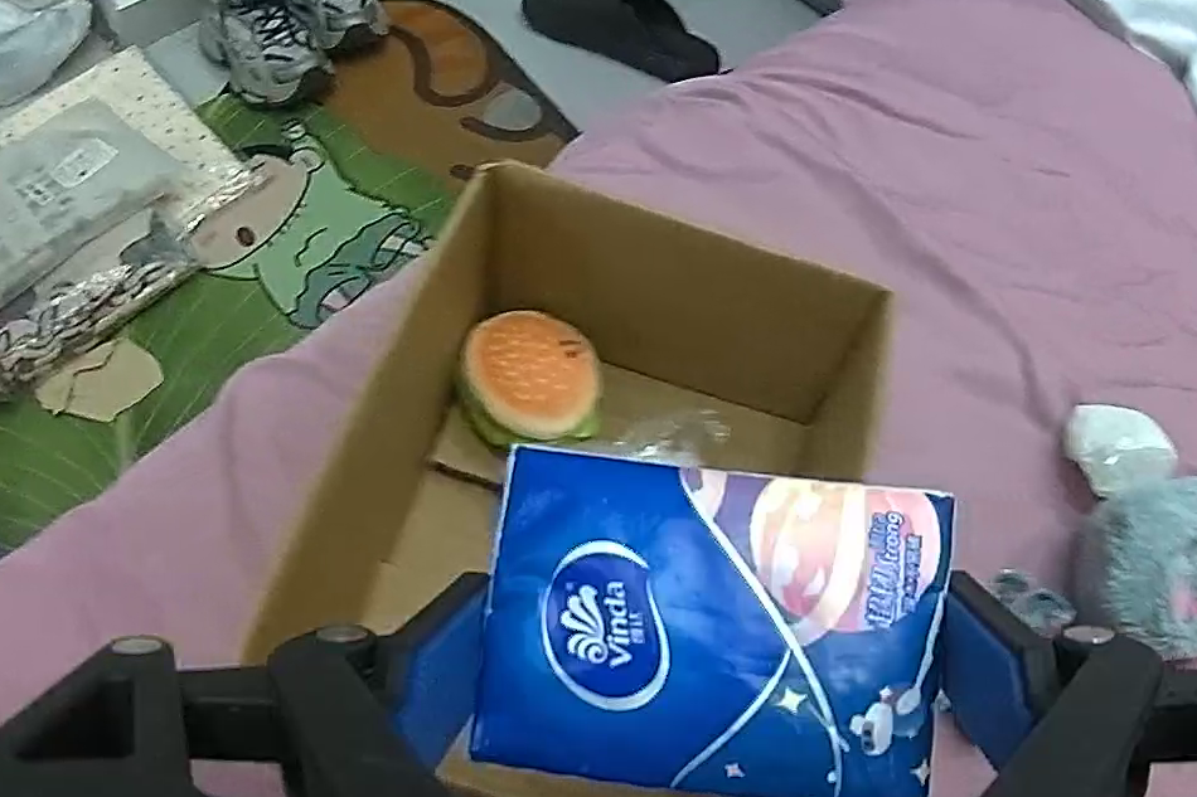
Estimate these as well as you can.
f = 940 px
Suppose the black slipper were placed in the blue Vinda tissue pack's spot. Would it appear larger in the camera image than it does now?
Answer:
Yes.
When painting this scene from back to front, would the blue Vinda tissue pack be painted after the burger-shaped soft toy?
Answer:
Yes.
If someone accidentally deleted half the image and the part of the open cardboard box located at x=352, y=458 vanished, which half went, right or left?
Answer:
Left.
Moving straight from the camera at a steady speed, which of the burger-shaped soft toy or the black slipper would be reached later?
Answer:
The black slipper.
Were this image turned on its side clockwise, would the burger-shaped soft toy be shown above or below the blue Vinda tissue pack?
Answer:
Above.
